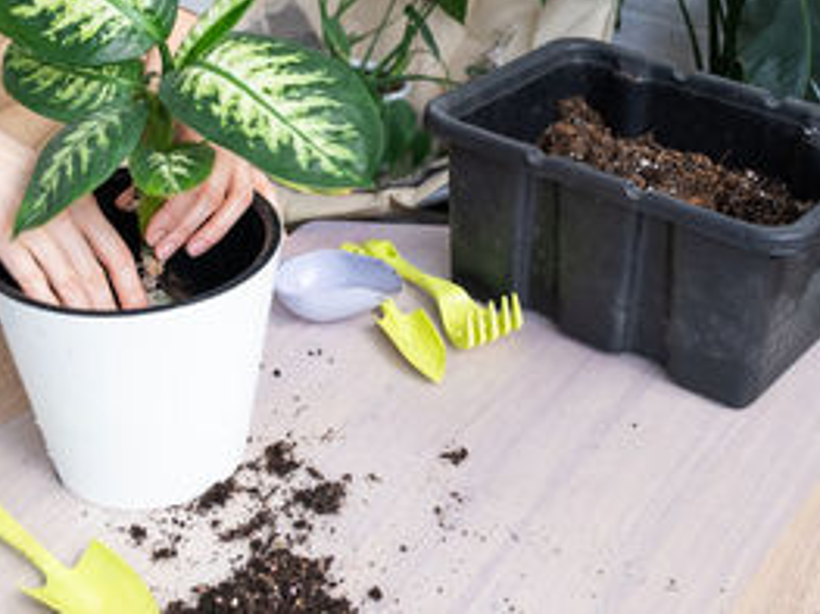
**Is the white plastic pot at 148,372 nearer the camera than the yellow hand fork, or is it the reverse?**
The white plastic pot

